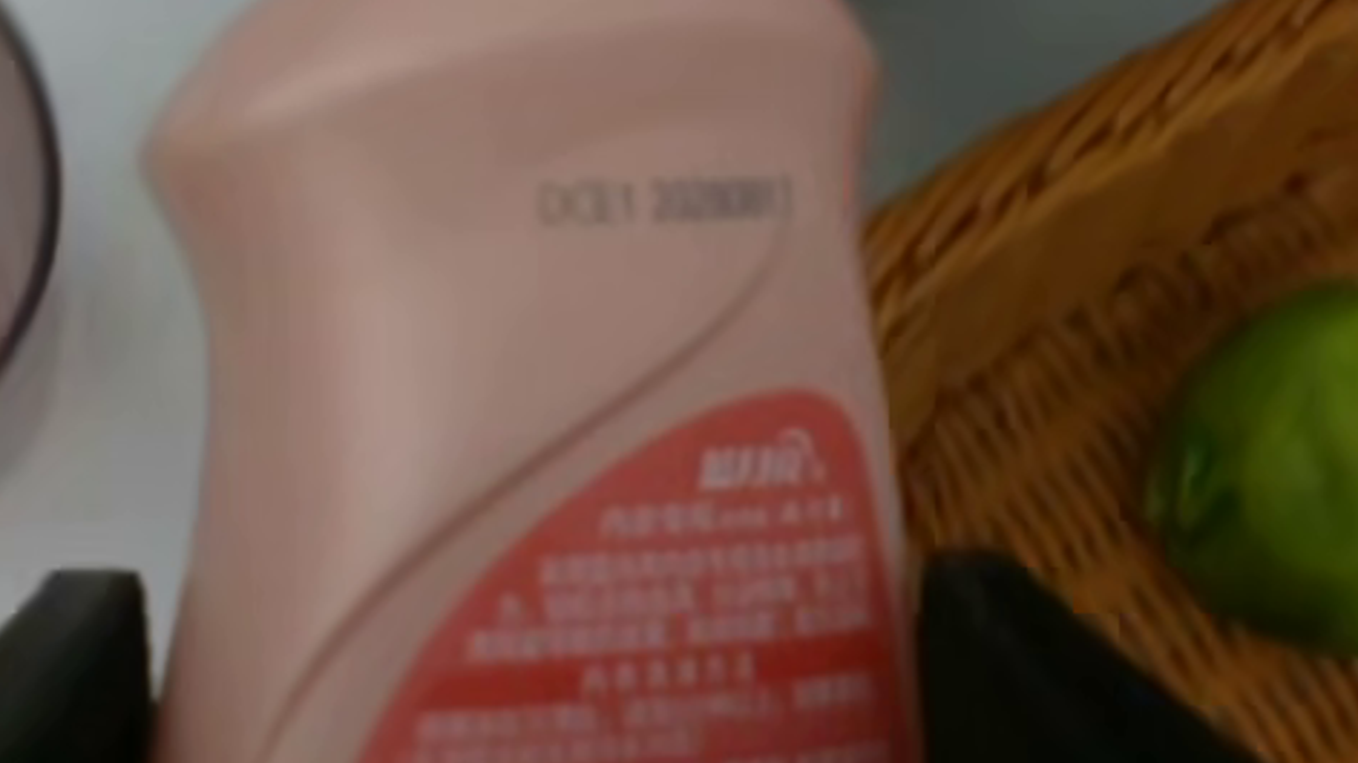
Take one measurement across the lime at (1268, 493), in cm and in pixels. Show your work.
Physical size ≈ 5.4 cm
Edge pixels: (1268, 309), (1268, 634)
Size in pixels = 634 - 309 = 325 px
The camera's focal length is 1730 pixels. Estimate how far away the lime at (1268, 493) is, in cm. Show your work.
Depth = focal length * physical size / size in pixels = 1730 * 5.4 / 325 = 28.7 cm
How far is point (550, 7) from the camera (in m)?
0.100
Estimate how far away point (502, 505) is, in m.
0.095
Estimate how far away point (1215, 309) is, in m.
0.330
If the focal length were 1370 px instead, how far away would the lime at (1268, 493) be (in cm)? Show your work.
Depth = focal length * physical size / size in pixels = 1370 * 5.4 / 325 = 22.8 cm
